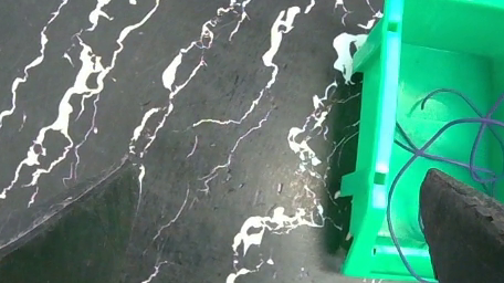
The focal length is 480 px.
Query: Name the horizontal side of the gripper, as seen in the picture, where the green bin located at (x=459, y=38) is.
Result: right
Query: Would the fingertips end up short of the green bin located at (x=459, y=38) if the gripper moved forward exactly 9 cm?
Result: Yep.
